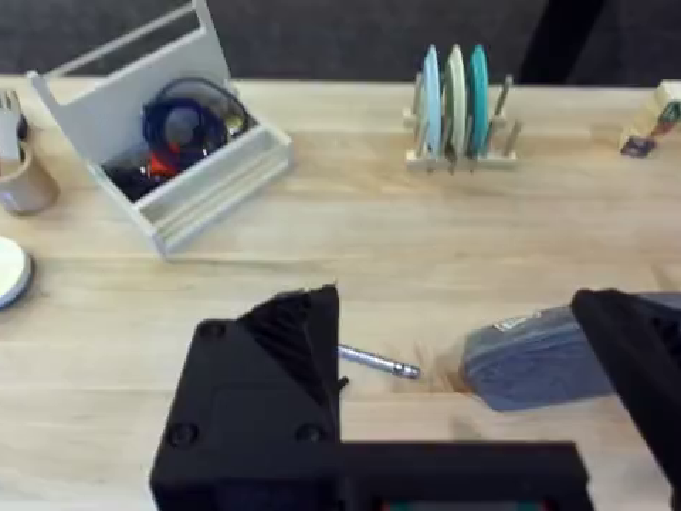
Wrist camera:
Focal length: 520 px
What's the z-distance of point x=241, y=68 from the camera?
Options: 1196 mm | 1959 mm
1959 mm
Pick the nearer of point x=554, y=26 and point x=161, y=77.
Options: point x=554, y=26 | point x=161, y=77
point x=161, y=77
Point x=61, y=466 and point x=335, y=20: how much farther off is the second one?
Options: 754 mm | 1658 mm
1658 mm
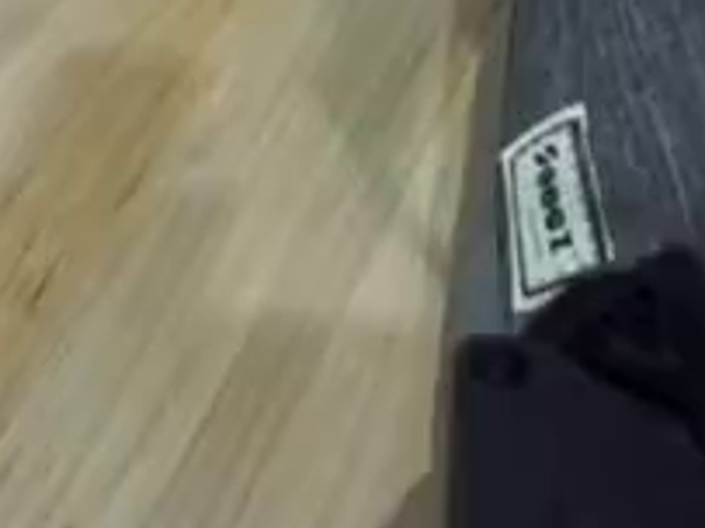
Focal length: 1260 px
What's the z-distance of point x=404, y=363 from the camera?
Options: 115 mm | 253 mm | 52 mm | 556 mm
253 mm
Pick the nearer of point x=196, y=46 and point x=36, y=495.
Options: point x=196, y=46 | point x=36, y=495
point x=36, y=495
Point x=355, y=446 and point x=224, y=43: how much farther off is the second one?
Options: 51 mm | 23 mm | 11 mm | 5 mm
51 mm
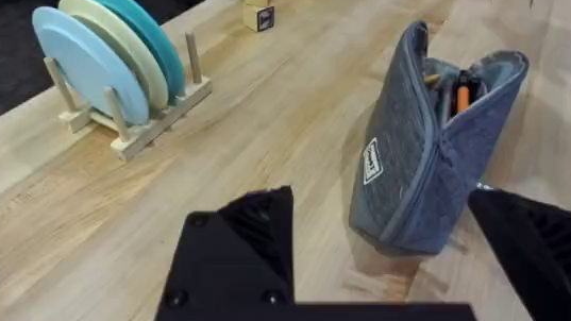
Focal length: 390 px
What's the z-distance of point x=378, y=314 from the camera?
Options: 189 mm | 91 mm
91 mm
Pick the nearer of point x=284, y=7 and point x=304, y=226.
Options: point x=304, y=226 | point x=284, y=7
point x=304, y=226
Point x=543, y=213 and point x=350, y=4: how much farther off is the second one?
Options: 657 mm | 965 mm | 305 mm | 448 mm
448 mm
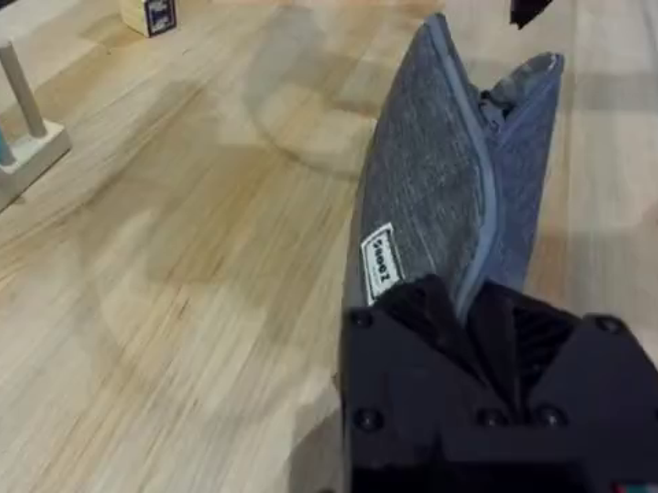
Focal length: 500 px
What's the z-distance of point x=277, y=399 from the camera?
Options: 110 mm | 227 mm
227 mm
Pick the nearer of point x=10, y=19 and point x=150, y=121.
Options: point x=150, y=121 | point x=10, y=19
point x=150, y=121
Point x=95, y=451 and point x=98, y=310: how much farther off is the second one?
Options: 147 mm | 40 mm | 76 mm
40 mm
